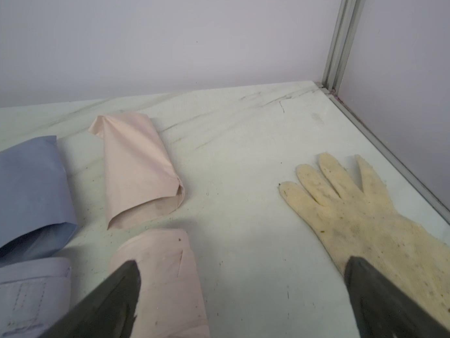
For the fingers to line up with the pink sleeve, the hand should shift twelve centimetres left.
Along the tool axis, the pink sleeve sits beyond the tool tip by fifteen centimetres.
